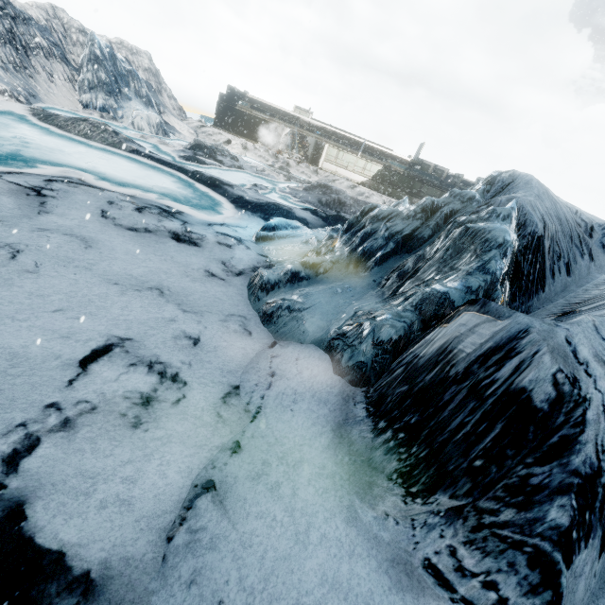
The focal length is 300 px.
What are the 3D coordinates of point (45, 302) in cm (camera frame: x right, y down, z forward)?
(-473, 1, 558)

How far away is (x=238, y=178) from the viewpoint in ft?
75.7

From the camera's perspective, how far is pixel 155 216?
1014 centimetres

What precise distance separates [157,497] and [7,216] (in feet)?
27.6

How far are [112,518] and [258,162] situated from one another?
33.6 metres

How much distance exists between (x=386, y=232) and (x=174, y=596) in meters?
7.40

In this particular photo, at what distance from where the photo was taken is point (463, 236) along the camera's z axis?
5648 millimetres

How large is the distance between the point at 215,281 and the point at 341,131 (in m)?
36.7

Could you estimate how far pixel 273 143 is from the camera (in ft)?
122

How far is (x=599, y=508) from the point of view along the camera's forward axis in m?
2.61

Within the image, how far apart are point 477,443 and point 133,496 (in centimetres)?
388

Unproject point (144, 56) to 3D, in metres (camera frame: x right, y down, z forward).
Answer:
(-15.91, -24.74, 30.39)

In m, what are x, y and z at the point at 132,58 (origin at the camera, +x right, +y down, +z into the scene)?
(-16.65, -23.98, 29.69)

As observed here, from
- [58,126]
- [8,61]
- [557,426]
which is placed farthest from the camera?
[8,61]

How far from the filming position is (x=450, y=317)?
4.26 metres

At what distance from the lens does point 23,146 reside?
43.7 ft

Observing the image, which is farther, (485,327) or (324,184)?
(324,184)

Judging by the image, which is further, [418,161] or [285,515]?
[418,161]

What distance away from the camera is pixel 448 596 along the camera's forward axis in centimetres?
280

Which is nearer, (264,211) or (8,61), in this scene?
(264,211)

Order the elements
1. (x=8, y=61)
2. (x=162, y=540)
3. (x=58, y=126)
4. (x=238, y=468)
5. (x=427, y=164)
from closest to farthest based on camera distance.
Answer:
(x=162, y=540) < (x=238, y=468) < (x=58, y=126) < (x=8, y=61) < (x=427, y=164)

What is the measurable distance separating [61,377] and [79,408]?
0.69 metres

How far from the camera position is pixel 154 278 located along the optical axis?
24.6ft
